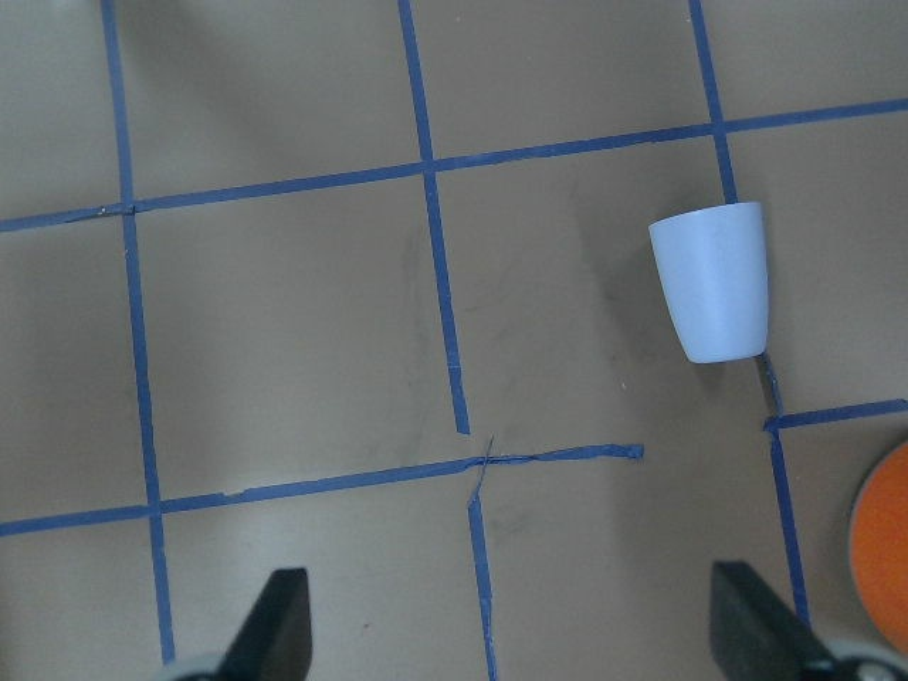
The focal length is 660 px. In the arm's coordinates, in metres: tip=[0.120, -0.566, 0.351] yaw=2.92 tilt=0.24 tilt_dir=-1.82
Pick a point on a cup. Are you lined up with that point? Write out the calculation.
Cup: pixel (711, 248)
Spot straight below the gripper: (476, 481)
Offset right in the picture ≈ 0.164 m
Offset up in the picture ≈ 0.158 m
Picture right, in the arm's axes = (cos(yaw), sin(yaw)) = (cos(2.92), sin(2.92)) = (-0.976, 0.220)
Picture up, in the arm's axes = (-sin(yaw), cos(yaw)) = (-0.220, -0.976)
Move = offset right * picture right + offset up * picture up = 0.164 * (-0.976, 0.220) + 0.158 * (-0.220, -0.976) = (-0.195, -0.118) m
New position = tip + move = (0.120, -0.566) + (-0.195, -0.118) = (-0.075, -0.684) m
Length of the move = sqrt((-0.195)^2 + (-0.118)^2) = 0.228 m
Lined up (within 0.02 m)? 0.228 >= 0.02, so no
